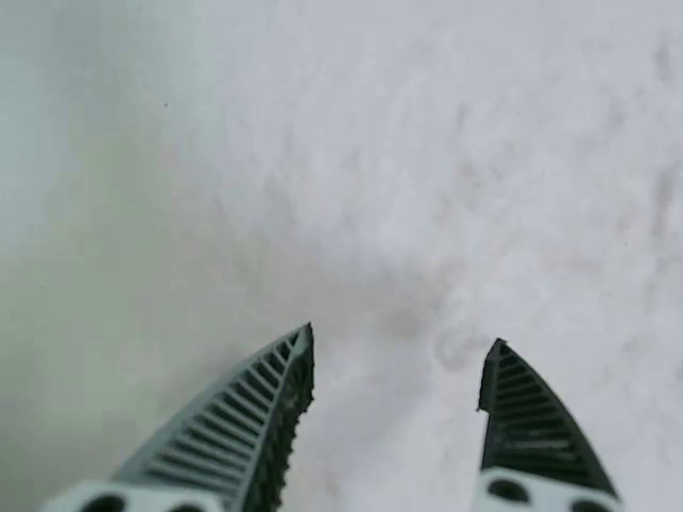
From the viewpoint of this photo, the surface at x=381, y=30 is 0.14 meters away.
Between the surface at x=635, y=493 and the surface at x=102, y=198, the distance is 0.18 meters.
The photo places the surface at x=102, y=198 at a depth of 0.15 meters.
